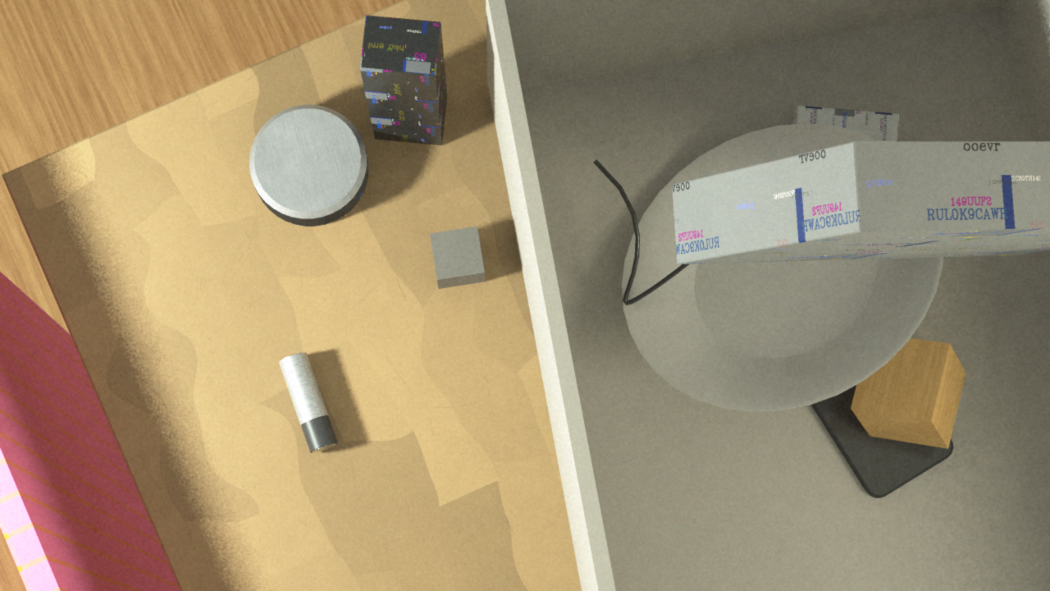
Along the camera's viewing axis, the can is 5.3ft out.
The span of the can from edge to edge is 0.3ft.
Between the can at (x=309, y=165) and the cube at (x=913, y=395), the distance is 1.5ft.
Measured from the camera, the cube at (x=913, y=395) is 5.1ft away.
